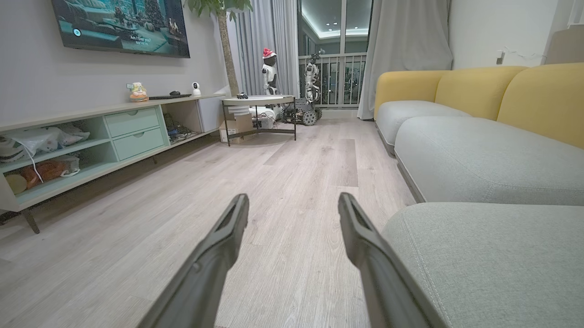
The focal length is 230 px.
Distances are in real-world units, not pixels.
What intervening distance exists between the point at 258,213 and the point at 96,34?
161.8cm

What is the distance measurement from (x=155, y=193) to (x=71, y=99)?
0.831m

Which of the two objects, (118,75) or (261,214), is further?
(118,75)

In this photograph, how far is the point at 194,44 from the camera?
251.1cm

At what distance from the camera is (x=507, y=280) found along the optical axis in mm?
283

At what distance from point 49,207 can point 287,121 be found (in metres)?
2.783

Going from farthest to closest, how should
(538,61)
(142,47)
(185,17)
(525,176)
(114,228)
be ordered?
(185,17), (142,47), (538,61), (114,228), (525,176)

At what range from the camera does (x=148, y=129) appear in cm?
165.8

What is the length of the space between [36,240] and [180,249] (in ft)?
2.527

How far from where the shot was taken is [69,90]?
1.414m

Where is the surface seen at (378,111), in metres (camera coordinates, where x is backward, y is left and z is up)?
(-2.638, -1.012, 0.622)

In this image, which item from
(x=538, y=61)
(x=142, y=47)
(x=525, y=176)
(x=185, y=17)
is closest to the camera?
(x=525, y=176)

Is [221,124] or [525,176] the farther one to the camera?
[221,124]

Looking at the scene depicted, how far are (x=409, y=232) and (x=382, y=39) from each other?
3.424 m

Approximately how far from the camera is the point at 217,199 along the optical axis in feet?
4.299

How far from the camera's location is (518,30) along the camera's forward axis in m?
1.656

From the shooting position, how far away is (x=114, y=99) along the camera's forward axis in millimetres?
1708

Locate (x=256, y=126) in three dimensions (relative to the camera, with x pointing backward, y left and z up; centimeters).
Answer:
(-287.3, 43.5, 47.9)

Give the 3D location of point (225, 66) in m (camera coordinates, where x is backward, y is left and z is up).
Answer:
(-3.079, 0.882, 1.340)

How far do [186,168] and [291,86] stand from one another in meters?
2.429

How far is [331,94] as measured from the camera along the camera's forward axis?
386.1 cm

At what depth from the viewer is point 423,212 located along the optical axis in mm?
477

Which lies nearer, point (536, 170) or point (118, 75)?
point (536, 170)
